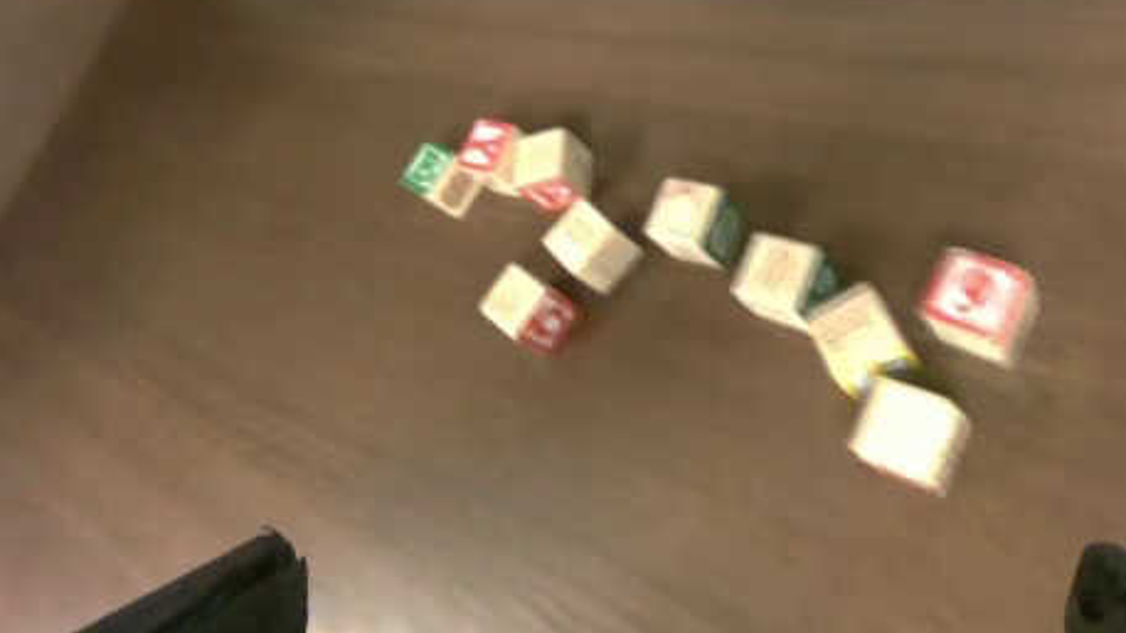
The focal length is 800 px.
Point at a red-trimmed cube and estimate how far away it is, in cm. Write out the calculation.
Location: (976, 301)
Opposite edges: (960, 347), (999, 259)
Span in pixels = sqrt((999 - 960)^2 + (347 - 259)^2) = 96 px
True span: about 3.6 cm
Depth = focal length * true span / span in pixels = 800 * 3.6 / 96 = 30.0 cm
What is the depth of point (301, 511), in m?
0.453
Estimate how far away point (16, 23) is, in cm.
77.0
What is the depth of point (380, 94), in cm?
56.8
